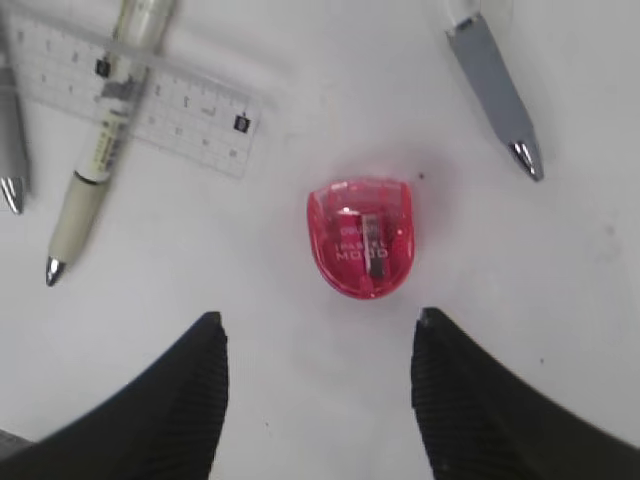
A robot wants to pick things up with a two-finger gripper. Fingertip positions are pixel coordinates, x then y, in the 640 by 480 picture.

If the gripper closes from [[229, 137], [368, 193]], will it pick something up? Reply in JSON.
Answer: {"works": false, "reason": "finger_hits_object"}

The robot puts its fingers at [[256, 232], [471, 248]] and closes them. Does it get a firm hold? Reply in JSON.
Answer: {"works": true}

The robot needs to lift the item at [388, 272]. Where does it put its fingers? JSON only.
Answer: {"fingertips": [[284, 235], [444, 233]]}

